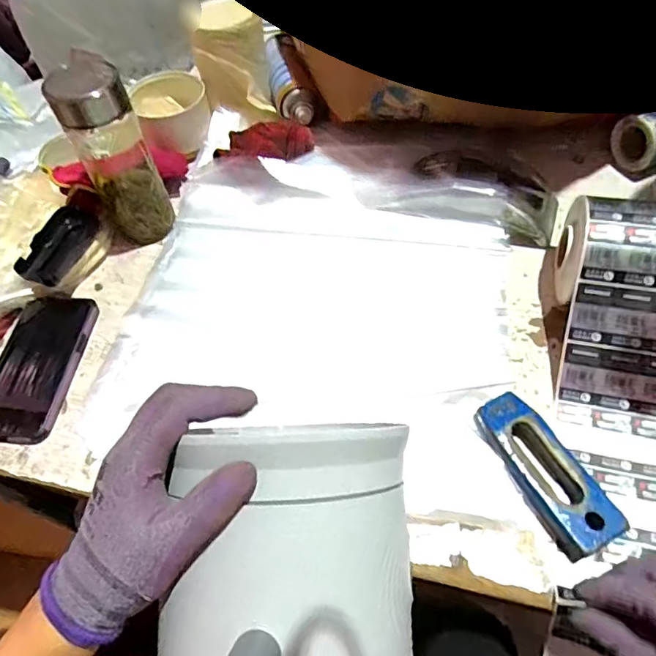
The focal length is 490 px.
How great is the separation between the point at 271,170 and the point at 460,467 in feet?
1.313

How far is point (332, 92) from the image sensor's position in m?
0.631

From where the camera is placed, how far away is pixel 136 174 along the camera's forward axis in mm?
541

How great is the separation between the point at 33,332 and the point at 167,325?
0.163m

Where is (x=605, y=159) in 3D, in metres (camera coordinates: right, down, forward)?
(0.366, -0.222, 0.640)

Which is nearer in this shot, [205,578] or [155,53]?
[205,578]

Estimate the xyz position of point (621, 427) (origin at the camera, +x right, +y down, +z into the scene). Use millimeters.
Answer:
(265, 90, 438)

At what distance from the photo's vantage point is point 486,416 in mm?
431

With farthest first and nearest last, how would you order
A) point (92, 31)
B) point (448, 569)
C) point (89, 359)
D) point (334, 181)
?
point (92, 31) > point (334, 181) > point (89, 359) > point (448, 569)

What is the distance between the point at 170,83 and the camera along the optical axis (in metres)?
0.705

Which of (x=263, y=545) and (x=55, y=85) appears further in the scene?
(x=55, y=85)

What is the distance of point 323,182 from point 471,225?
18.3cm

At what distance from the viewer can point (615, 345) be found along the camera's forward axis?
448 millimetres

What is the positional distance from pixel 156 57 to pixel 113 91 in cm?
56.3

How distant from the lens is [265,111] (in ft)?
2.261

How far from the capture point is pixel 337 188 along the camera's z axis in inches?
23.17

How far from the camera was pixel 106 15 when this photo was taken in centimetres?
88.7

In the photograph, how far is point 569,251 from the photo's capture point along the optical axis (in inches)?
18.69

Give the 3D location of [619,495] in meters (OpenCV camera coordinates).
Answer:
(0.247, 0.142, 0.411)

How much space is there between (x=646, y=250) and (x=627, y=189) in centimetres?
21.5

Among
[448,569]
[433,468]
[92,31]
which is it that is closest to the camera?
[448,569]

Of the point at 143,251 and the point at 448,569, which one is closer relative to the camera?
the point at 448,569
